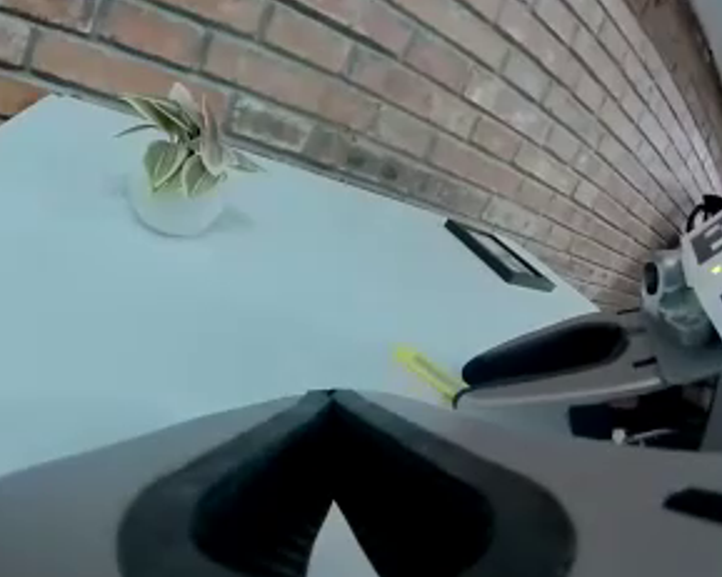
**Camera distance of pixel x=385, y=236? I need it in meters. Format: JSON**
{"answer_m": 0.41}

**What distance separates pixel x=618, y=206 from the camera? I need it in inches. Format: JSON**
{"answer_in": 35}

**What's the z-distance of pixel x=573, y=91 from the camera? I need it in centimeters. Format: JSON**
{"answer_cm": 59}

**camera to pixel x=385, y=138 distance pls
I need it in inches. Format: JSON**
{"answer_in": 20}

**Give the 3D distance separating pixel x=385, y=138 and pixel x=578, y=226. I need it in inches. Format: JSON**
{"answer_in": 24}

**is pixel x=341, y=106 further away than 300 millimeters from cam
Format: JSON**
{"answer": true}

